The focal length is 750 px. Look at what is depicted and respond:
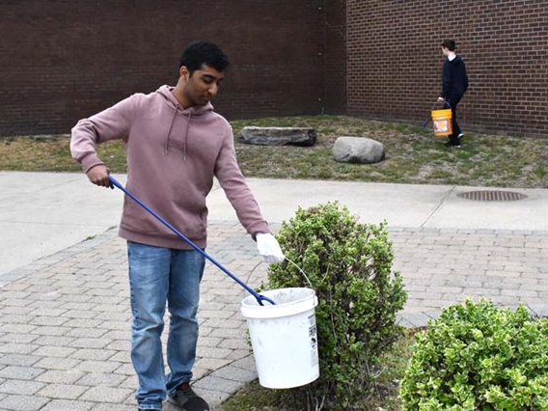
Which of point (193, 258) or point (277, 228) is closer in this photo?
point (193, 258)

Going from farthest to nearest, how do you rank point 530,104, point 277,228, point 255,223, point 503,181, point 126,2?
point 126,2 > point 530,104 > point 503,181 > point 277,228 > point 255,223

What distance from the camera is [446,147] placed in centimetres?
1271

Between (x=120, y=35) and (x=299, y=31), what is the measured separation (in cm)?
408

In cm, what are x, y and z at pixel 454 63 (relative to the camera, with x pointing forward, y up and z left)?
(1252, 237, -302)

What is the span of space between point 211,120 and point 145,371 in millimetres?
1253

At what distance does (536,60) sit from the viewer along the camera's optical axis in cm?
1252

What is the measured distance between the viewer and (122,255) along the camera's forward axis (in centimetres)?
722

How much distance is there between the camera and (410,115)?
1502cm

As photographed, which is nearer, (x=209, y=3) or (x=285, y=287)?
(x=285, y=287)

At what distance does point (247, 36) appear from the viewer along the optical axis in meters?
16.4

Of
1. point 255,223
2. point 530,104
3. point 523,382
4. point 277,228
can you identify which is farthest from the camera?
point 530,104

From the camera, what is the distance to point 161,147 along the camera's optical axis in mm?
3573

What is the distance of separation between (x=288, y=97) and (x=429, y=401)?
15107mm

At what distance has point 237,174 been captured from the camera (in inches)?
146

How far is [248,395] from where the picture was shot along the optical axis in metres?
4.03

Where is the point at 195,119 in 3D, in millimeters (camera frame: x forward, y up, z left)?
(3640, 417, 380)

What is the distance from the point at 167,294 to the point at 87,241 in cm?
426

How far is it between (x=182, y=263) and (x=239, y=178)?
508 millimetres

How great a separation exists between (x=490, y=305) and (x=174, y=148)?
1.64 metres

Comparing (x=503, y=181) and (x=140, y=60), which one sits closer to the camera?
(x=503, y=181)

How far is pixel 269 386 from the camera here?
11.1ft

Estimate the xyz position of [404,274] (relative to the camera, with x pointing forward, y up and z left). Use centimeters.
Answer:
(636, -58, -111)
